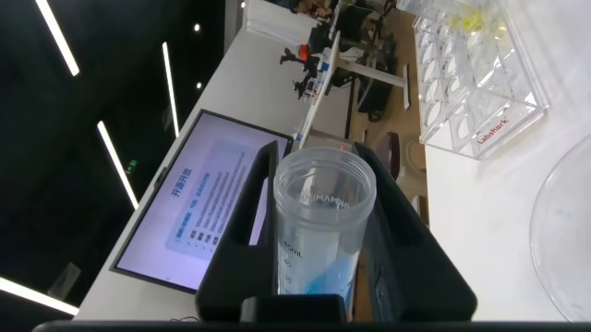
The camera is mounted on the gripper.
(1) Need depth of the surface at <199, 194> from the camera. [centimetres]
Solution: 294.8 centimetres.
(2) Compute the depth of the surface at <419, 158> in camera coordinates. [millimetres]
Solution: 1785 millimetres.
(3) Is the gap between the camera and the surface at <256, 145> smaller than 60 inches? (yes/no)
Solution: No.
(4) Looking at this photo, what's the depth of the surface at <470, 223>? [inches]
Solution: 12.1 inches.
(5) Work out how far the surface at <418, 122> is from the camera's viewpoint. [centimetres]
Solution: 214.9 centimetres.
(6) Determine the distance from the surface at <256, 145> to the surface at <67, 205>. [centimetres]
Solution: 300.8 centimetres.
